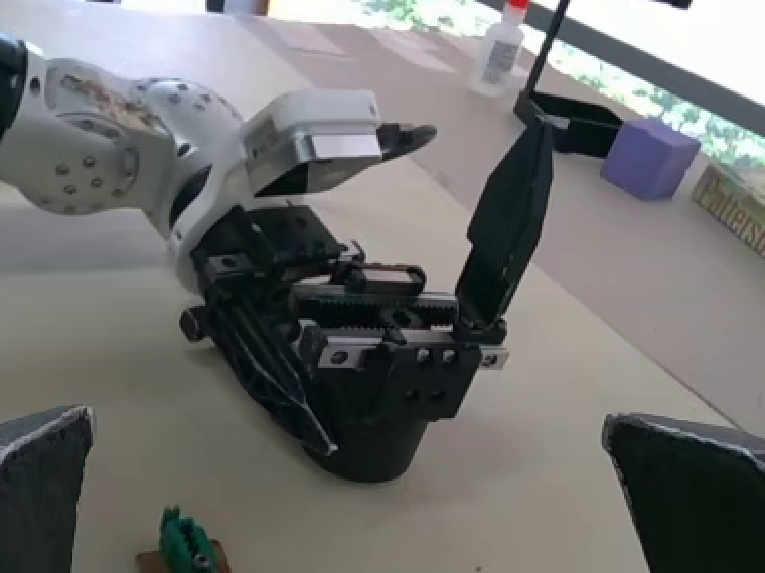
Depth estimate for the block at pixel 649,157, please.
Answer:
62.0 cm.
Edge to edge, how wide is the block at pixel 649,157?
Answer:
6.0 cm.
